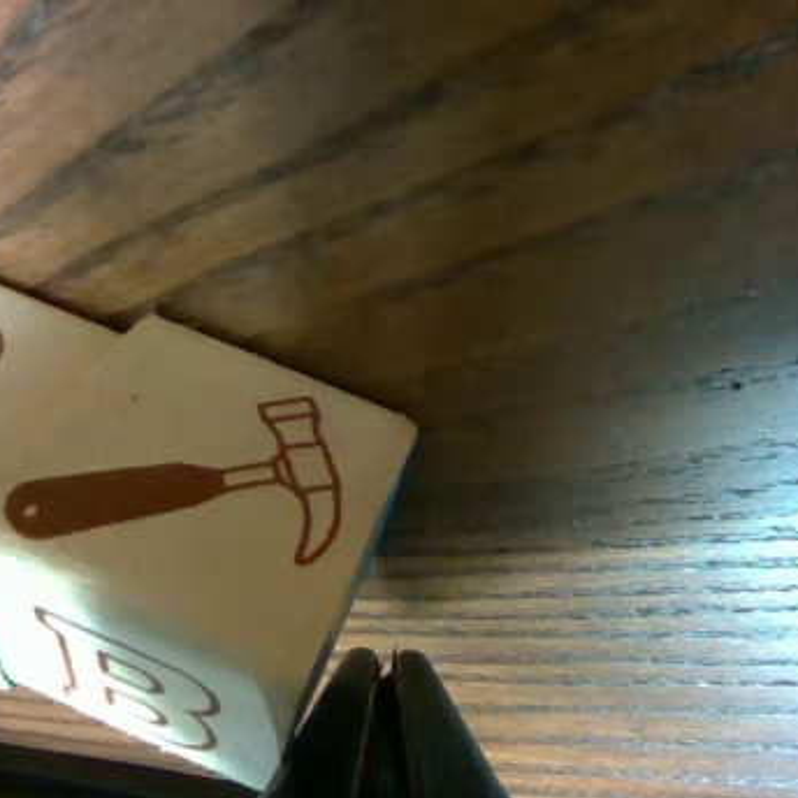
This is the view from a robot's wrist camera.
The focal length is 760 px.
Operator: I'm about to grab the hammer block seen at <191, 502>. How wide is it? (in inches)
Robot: Around 1.3 inches, I'd say.
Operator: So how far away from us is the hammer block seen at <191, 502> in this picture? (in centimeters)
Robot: Somewhere near 6.7 centimeters.
